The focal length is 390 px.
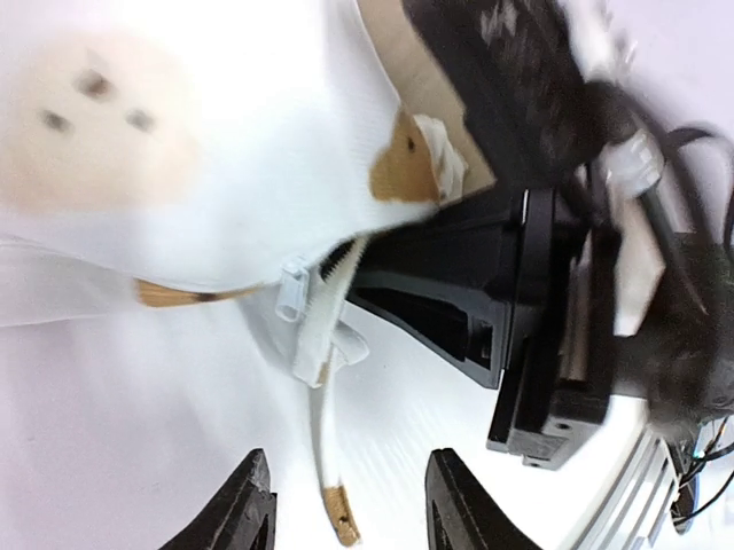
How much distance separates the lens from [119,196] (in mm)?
61

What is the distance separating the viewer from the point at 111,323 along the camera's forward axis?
0.153 m

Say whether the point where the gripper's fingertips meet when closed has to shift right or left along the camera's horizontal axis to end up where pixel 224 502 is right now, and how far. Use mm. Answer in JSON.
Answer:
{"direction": "left", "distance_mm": 26}

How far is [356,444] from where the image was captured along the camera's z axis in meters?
0.179

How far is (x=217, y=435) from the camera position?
6.08 inches

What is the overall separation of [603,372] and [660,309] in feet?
0.093

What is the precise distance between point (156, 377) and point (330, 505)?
99mm

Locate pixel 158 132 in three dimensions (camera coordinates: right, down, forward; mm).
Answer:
(-35, -24, 61)

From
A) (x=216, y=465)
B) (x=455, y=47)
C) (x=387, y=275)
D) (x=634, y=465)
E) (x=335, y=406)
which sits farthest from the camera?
(x=634, y=465)

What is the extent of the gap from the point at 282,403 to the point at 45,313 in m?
0.121

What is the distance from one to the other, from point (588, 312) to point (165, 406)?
163 mm

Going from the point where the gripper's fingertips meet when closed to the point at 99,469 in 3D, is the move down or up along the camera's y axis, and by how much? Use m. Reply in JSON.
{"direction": "down", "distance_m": 0.032}

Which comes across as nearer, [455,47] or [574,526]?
[455,47]

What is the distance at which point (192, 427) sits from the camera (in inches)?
5.95

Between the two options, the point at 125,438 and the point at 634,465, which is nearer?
the point at 125,438

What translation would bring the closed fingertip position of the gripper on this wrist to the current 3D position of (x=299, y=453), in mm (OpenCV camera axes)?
(-26, 33, 73)

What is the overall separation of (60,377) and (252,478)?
120 mm

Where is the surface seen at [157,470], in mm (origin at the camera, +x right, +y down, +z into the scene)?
(-85, 86, 137)

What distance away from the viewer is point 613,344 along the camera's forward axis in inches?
3.07

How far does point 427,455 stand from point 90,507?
0.167 m

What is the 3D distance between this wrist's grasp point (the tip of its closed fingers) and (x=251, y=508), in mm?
30

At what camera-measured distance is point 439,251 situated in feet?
0.375

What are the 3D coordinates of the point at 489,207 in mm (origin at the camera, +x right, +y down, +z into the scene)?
(41, -19, 114)

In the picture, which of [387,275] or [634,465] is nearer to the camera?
[387,275]

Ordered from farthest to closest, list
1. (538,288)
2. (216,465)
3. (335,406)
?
1. (335,406)
2. (216,465)
3. (538,288)

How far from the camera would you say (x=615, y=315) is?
0.268 feet

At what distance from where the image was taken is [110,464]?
129 millimetres
